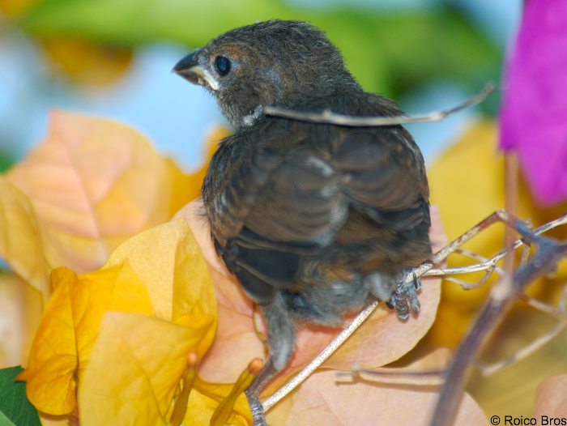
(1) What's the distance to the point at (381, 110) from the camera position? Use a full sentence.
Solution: The point at (381, 110) appears at a camera distance of 326 mm.
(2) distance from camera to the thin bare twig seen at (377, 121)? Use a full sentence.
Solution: The thin bare twig seen at (377, 121) appears at a camera distance of 229 mm.
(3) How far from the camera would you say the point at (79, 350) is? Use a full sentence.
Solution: From where the picture was taken, the point at (79, 350) is about 252 mm away.
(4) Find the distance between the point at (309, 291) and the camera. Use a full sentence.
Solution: From the viewpoint of this photo, the point at (309, 291) is 312 mm away.
